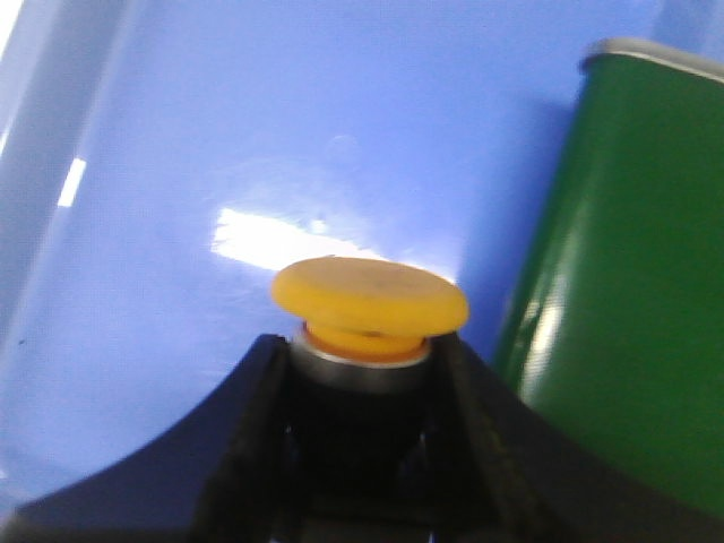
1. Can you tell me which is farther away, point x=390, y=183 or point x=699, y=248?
point x=390, y=183
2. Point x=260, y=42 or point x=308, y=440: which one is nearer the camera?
point x=308, y=440
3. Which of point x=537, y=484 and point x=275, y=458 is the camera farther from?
point x=275, y=458
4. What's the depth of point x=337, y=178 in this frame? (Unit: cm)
23.6
